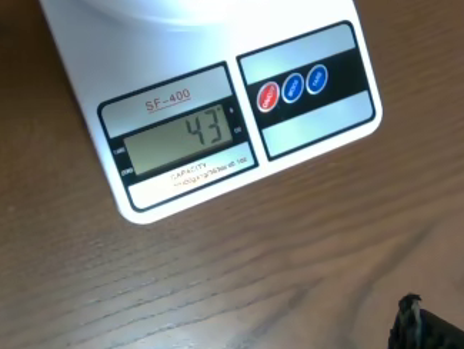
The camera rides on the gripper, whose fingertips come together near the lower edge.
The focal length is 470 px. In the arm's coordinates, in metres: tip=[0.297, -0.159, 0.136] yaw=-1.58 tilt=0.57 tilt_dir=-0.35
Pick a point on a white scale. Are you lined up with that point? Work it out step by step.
White scale: at (224, 80)
Going straight down, the gripper lands at: (121, 257)
Error right in the picture: about 0.047 m
Error up in the picture: about 0.087 m
Picture right, in the arm's axes = (cos(yaw), sin(yaw)) = (cos(-1.58), sin(-1.58)) = (-0.009, -1.000)
Picture up, in the arm's axes = (-sin(yaw), cos(yaw)) = (1.000, -0.009)
Move = error right * picture right + error up * picture up = 0.047 * (-0.009, -1.000) + 0.087 * (1.000, -0.009) = (0.087, -0.048) m
New position = tip + move = (0.297, -0.159) + (0.087, -0.048) = (0.384, -0.207) m
Length of the move = sqrt(0.087^2 + (-0.048)^2) = 0.099 m
Lined up (within 0.02 m)? 0.099 >= 0.02, so no
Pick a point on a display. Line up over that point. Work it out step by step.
Display: at (193, 133)
Going straight down, the gripper lands at: (121, 257)
Error right in the picture: about 0.031 m
Error up in the picture: about 0.060 m
Picture right, in the arm's axes = (cos(yaw), sin(yaw)) = (cos(-1.58), sin(-1.58)) = (-0.009, -1.000)
Picture up, in the arm's axes = (-sin(yaw), cos(yaw)) = (1.000, -0.009)
Move = error right * picture right + error up * picture up = 0.031 * (-0.009, -1.000) + 0.060 * (1.000, -0.009) = (0.060, -0.032) m
New position = tip + move = (0.297, -0.159) + (0.060, -0.032) = (0.357, -0.191) m
Length of the move = sqrt(0.060^2 + (-0.032)^2) = 0.068 m
Lined up before the move (within 0.02 m)? 0.068 >= 0.02, so no
